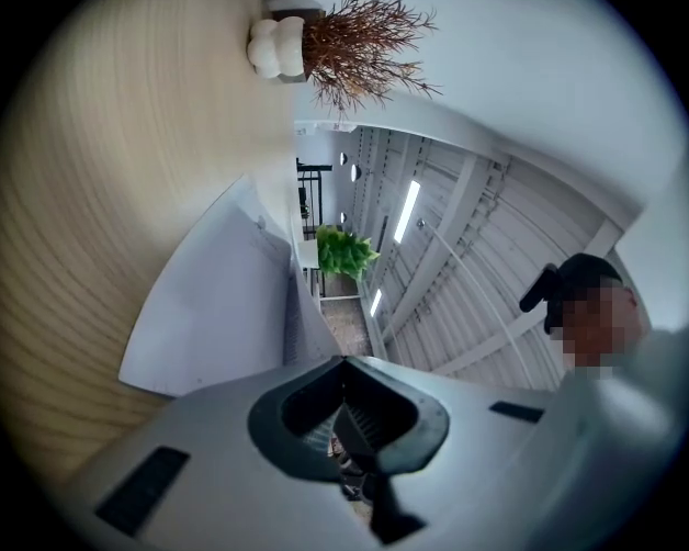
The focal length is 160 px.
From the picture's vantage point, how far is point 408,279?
3772 mm

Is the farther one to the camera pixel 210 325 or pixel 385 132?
pixel 385 132

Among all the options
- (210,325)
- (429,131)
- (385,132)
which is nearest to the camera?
(210,325)

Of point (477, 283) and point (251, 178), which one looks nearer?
point (251, 178)

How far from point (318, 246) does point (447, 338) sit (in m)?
3.101

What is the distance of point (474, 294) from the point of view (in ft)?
6.761

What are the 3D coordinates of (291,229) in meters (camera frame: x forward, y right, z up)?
(0.572, -0.193, 0.165)

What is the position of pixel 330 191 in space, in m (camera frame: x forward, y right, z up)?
(4.723, -0.423, 2.570)

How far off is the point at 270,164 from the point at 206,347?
37.7 centimetres

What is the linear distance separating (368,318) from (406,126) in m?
4.393

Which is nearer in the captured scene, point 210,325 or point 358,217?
point 210,325

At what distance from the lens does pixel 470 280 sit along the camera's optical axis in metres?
2.143

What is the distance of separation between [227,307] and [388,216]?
453.9 cm

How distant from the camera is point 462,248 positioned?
2236 millimetres

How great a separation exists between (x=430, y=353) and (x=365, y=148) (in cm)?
596.5

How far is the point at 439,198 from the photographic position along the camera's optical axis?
2592mm

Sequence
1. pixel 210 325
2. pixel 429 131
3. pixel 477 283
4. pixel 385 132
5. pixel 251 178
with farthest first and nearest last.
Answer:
pixel 385 132 > pixel 477 283 > pixel 429 131 > pixel 251 178 > pixel 210 325

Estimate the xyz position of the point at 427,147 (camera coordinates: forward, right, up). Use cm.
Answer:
(263.8, 167.0, 259.5)

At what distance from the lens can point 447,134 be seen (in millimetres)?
1051

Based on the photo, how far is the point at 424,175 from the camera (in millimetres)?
2923

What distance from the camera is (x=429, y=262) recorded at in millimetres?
2599

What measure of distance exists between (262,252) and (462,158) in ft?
10.287

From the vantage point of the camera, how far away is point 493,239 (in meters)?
1.694
